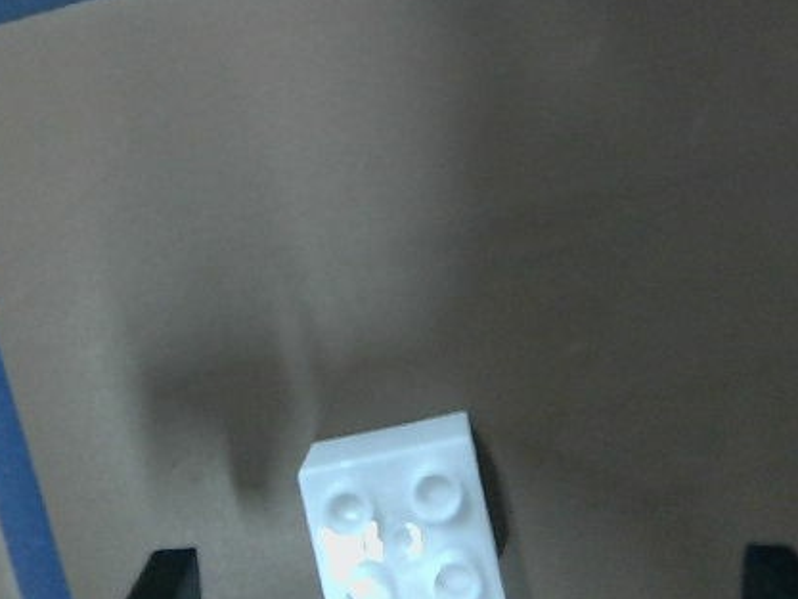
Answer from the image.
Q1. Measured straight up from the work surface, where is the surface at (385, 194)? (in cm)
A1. around 0.0 centimetres

